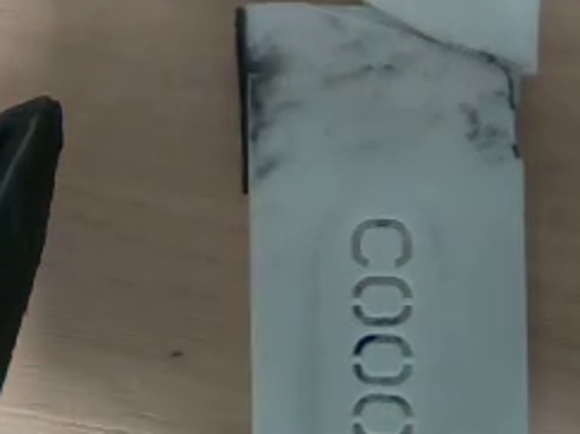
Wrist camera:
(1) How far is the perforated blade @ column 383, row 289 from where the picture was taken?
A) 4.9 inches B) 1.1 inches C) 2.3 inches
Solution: A)
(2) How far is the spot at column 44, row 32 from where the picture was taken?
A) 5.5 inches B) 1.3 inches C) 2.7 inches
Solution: A)
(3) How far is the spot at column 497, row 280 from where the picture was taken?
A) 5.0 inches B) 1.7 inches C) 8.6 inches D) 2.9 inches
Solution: A)
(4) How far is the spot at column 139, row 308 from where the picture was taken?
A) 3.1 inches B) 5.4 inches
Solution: B)
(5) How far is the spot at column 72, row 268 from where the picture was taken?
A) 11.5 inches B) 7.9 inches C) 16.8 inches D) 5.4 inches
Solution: D)
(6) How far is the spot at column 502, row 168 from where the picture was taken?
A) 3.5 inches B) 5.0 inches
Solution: B)
